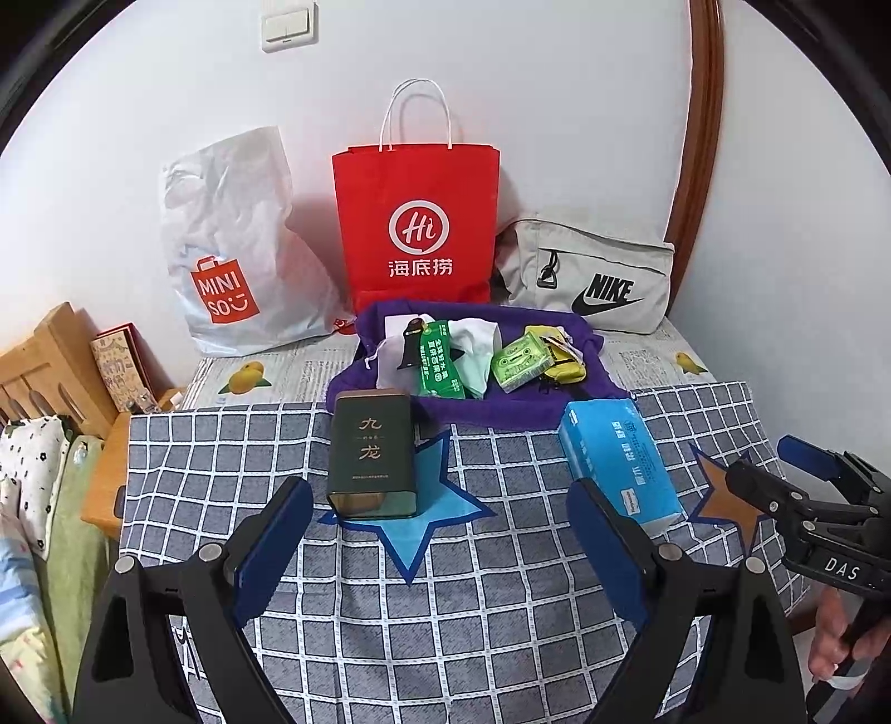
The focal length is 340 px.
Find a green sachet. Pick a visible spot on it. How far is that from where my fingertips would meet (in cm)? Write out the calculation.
Where the fingertips would meet: pixel (438, 476), depth: about 13.1 cm
Green sachet: pixel (524, 358), depth: about 42.2 cm
Forward = object depth - fingertip depth = 42.2 - 13.1 = 29.1 cm
Right of the fingertips: about 10.7 cm
Down from the fingertips: about -7.1 cm
Straight-line distance = sqrt(forward^2 + right^2 + down^2) = sqrt(29.1^2 + 10.7^2 + (-7.1)^2) = 31.8 cm
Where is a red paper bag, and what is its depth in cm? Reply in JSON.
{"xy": [416, 207], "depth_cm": 42.7}
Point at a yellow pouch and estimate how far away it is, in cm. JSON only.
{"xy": [567, 370], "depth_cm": 41.5}
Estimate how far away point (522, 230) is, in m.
0.50
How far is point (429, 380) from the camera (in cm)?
41.5
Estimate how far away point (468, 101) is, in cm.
41.4
